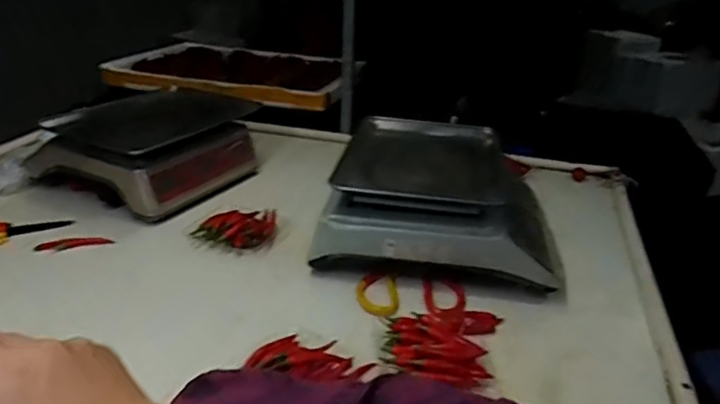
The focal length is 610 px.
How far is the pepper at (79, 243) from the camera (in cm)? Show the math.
Edge pixels: (33, 250), (113, 240)
True size ≈ 11.7 cm
Size in the image = √((113 − 33)² + (250 − 240)²) = 81 px
Distance = focal length × true size / size in the image = 610 × 11.7 / 81 = 88.1 cm
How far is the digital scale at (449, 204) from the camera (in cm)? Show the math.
Edge pixels: (308, 250), (560, 276)
True size ≈ 39.5 cm
Size in the image = √((560 − 308)² + (276 − 250)²) = 253 px
Distance = focal length × true size / size in the image = 610 × 39.5 / 253 = 95.2 cm
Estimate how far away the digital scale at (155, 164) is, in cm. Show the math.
Edge pixels: (23, 162), (258, 161)
True size ≈ 42.6 cm
Size in the image = √((258 − 23)² + (162 − 161)²) = 235 px
Distance = focal length × true size / size in the image = 610 × 42.6 / 235 = 110.6 cm
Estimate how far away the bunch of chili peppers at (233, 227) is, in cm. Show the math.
Edge pixels: (190, 233), (275, 231)
True size ≈ 13.1 cm
Size in the image = √((275 − 190)² + (233 − 231)²) = 85 px
Distance = focal length × true size / size in the image = 610 × 13.1 / 85 = 94.0 cm
